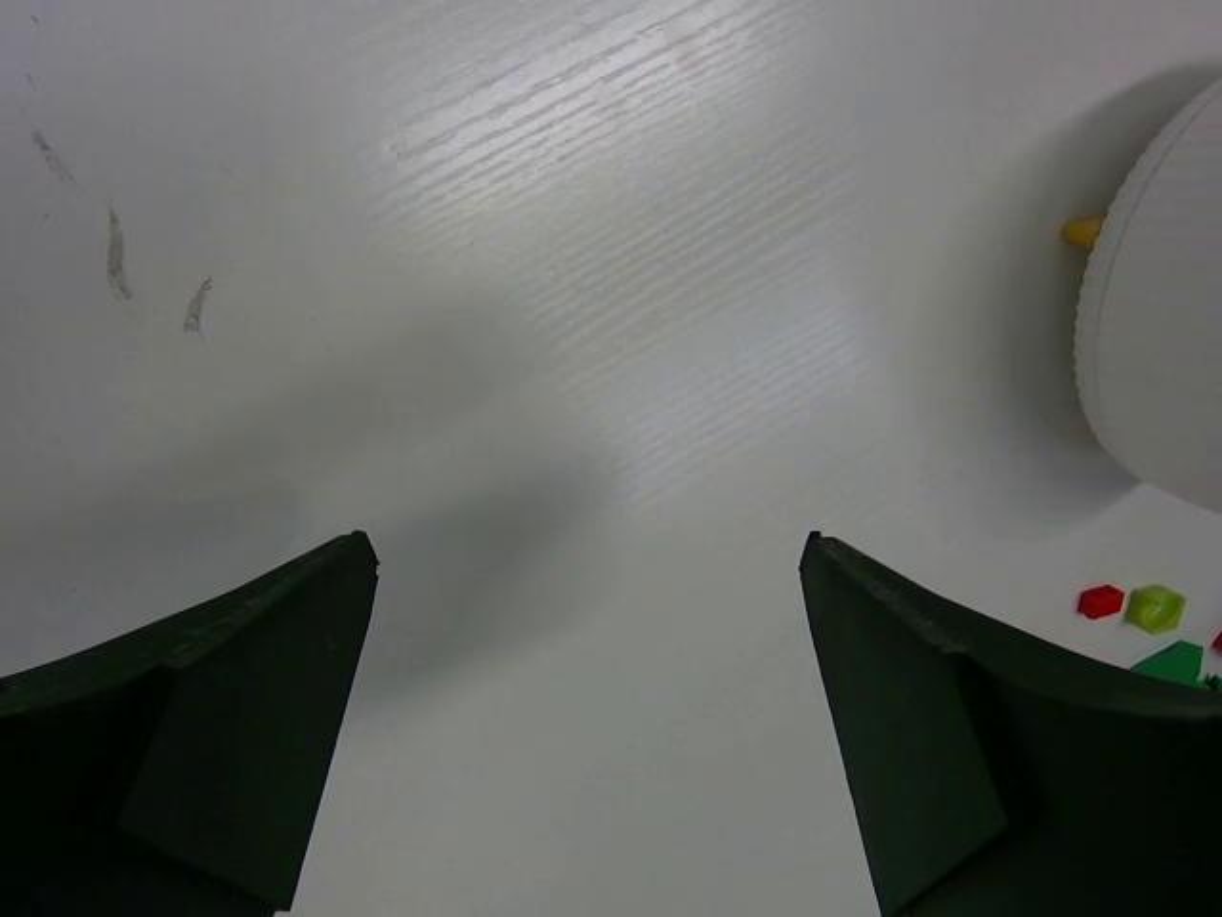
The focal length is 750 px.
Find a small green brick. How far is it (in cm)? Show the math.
Position in the image: (1156, 610)
Edge pixels: (1147, 631), (1162, 588)
Size in the image = sqrt((1162 - 1147)^2 + (631 - 588)^2) = 46 px
Real size ≈ 2.0 cm
Depth = focal length * real size / size in the image = 750 * 2.0 / 46 = 32.6 cm
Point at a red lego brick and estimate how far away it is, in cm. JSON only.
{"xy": [1104, 600], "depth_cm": 30.7}
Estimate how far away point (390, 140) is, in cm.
16.3
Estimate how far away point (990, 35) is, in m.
0.206
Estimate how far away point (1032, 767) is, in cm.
6.9
